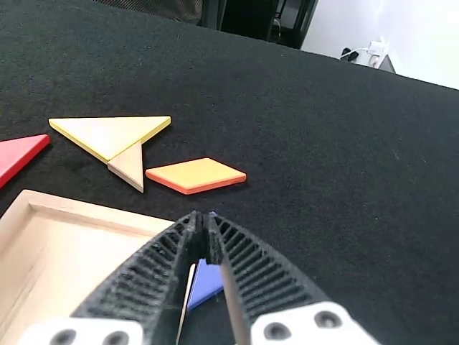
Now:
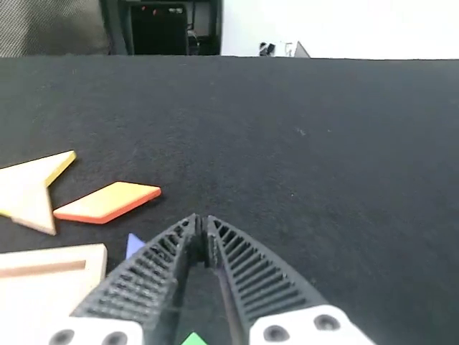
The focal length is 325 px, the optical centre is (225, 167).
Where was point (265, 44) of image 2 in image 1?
[349, 50]
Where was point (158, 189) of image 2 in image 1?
[244, 175]
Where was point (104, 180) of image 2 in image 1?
[193, 152]
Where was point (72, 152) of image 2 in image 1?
[168, 118]
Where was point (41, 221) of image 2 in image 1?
[133, 176]
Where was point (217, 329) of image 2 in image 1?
hidden
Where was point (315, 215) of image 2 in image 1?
[399, 246]
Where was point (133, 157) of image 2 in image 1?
[222, 137]
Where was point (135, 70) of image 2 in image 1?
[235, 50]
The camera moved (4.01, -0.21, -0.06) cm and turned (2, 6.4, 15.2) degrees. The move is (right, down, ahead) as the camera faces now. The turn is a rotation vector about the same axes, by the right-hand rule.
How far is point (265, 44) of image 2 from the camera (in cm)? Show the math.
Same point in image 1: (349, 50)
Lens distortion: small
With the camera's turn undone = (349, 50) rotated by (-2, -6.4, -15.2) degrees = (276, 43)
Disparity in x = 276 - 265 = 11 px
Pixels from centre = 276 - 225 = 51 px
Depth = (focal length * move right - pixels from centre * move ahead) / disparity = (325 * 4.01 - 51 * (-0.06)) / 11 = (1303.25 - (-3.06)) / 11 = 1306.31 / 11 = 118.8 cm
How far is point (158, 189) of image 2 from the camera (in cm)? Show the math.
Same point in image 1: (244, 175)
Lens distortion: small
With the camera's turn undone = (244, 175) rotated by (-2, -6.4, -15.2) degrees = (211, 186)
Disparity in x = 211 - 158 = 53 px
Pixels from centre = 211 - 225 = -14 px
Depth = (focal length * move right - pixels from centre * move ahead) / disparity = (325 * 4.01 - (-14) * (-0.06)) / 53 = (1303.25 - 0.84) / 53 = 1302.41 / 53 = 24.6 cm
